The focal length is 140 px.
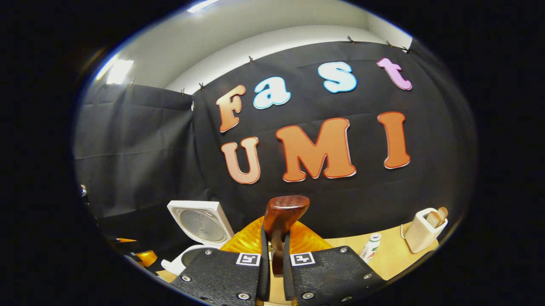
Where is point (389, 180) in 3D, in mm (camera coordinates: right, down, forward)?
(563, 138, 473)

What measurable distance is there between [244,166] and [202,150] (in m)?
0.516

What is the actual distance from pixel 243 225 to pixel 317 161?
860 mm

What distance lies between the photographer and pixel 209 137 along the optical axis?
1043 millimetres

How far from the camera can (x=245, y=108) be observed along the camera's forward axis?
845 millimetres

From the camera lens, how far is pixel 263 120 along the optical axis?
78.4 centimetres

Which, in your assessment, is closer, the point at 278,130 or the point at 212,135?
the point at 278,130

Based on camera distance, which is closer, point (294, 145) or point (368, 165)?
point (368, 165)

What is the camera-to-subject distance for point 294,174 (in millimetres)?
702

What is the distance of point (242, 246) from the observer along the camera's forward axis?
79 mm

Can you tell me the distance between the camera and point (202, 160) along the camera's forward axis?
1110mm

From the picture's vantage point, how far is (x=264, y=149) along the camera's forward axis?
0.791m

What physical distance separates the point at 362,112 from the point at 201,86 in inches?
56.90

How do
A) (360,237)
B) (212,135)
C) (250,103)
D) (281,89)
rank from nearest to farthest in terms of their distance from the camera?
(360,237)
(281,89)
(250,103)
(212,135)

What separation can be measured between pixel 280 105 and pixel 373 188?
707 millimetres

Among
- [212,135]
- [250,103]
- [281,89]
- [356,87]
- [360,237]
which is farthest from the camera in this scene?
[212,135]

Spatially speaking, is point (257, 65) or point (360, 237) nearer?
point (360, 237)

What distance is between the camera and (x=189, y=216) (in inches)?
15.17

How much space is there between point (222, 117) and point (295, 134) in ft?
1.953

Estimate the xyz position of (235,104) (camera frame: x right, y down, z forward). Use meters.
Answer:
(-0.268, -0.415, 0.880)

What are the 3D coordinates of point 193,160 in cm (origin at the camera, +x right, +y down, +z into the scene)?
(-70.8, 5.1, 107.1)

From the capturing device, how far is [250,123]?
0.832m

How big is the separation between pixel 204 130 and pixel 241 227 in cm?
101.9
